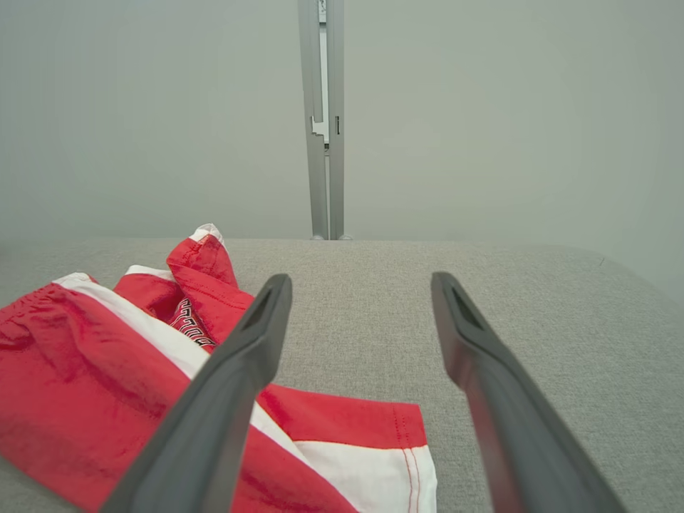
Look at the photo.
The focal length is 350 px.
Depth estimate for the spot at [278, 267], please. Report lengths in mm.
428 mm.
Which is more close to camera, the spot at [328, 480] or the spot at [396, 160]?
The spot at [328, 480].
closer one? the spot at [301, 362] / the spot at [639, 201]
The spot at [301, 362].
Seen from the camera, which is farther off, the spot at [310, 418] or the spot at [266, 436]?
The spot at [310, 418].
